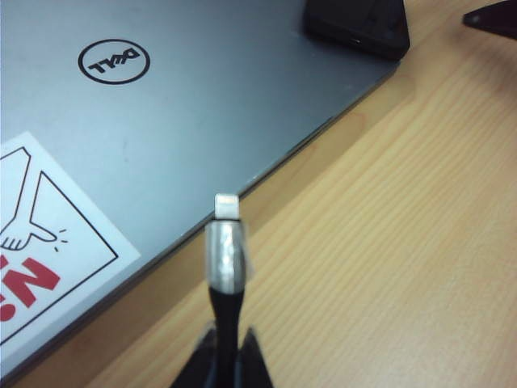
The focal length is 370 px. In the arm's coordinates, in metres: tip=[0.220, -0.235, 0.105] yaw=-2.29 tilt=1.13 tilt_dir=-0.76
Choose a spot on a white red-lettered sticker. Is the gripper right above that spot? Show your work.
White red-lettered sticker: at (61, 250)
Spot straight below the gripper: (229, 341)
Gap right in the image ≈ -0.073 m
Gap up in the image ≈ 0.047 m
Image right, in the arm's axes = (cos(yaw), sin(yaw)) = (cos(-2.29), sin(-2.29)) = (-0.659, -0.752)
Image up, in the arm's axes = (-sin(yaw), cos(yaw)) = (0.752, -0.659)
Move = gap right · image right + gap up · image up = -0.073 · (-0.659, -0.752) + 0.047 · (0.752, -0.659) = (0.083, 0.024) m
Goal = tip + move = (0.220, -0.235) + (0.083, 0.024) = (0.303, -0.211) m
Distance to move = √(0.083² + 0.024²) = 0.086 m
Lined up (within 0.02 m)? 0.086 ≥ 0.02, so no
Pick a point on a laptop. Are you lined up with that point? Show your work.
Laptop: at (144, 108)
Spot straight below the gripper: (229, 341)
Gap right in the image ≈ -0.056 m
Gap up in the image ≈ 0.134 m
Image right, in the arm's axes = (cos(yaw), sin(yaw)) = (cos(-2.29), sin(-2.29)) = (-0.659, -0.752)
Image up, in the arm's axes = (-sin(yaw), cos(yaw)) = (0.752, -0.659)
Move = gap right · image right + gap up · image up = -0.056 · (-0.659, -0.752) + 0.134 · (0.752, -0.659) = (0.138, -0.046) m
Goal = tip + move = (0.220, -0.235) + (0.138, -0.046) = (0.358, -0.281) m
Distance to move = √(0.138² + (-0.046)²) = 0.145 m
Lined up (within 0.02 m)? 0.145 ≥ 0.02, so no
